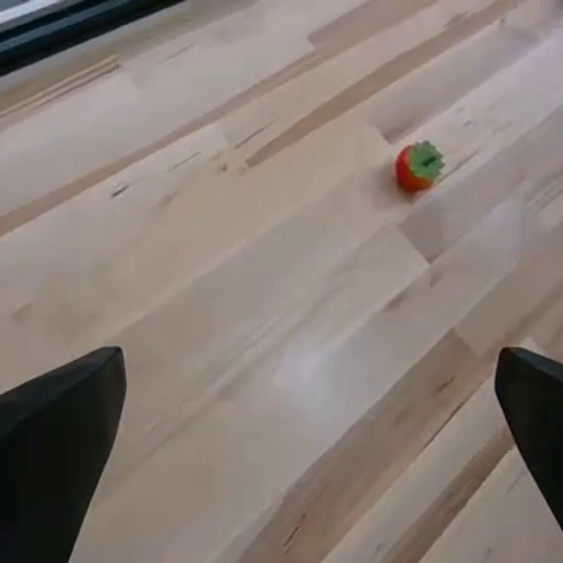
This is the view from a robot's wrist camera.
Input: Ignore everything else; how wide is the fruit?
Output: Around 1.3 inches.
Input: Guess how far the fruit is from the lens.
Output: Around 14.5 inches.
